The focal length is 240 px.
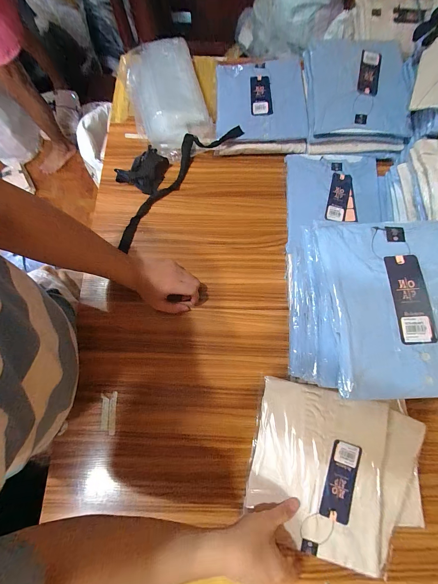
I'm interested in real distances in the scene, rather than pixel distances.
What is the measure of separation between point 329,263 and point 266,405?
0.922ft

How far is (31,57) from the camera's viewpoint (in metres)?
1.23

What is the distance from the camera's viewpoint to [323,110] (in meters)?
0.54

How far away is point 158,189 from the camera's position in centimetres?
56.3

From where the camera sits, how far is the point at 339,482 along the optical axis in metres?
0.40

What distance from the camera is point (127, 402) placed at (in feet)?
1.56

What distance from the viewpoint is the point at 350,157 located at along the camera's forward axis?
560 millimetres

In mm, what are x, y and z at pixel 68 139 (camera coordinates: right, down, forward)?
(-847, -858, 1363)

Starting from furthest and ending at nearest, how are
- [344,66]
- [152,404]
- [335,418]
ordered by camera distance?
[344,66] → [152,404] → [335,418]

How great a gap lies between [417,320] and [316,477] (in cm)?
30.3

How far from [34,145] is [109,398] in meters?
1.56

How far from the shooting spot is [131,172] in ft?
1.86

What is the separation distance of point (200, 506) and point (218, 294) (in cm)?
39.2

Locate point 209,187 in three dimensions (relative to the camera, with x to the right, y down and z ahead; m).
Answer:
(-0.023, -0.246, 0.572)

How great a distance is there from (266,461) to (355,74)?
2.645 feet

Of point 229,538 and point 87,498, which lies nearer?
point 229,538

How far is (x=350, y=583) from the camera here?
412 millimetres

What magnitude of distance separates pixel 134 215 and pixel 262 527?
61.9 cm

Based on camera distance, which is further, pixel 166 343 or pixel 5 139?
pixel 5 139

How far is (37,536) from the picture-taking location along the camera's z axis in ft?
0.98

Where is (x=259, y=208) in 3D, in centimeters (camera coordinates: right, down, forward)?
(9.4, -19.5, 56.4)

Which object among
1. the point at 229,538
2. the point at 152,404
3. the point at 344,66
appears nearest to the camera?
the point at 229,538

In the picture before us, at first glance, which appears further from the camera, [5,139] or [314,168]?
[5,139]
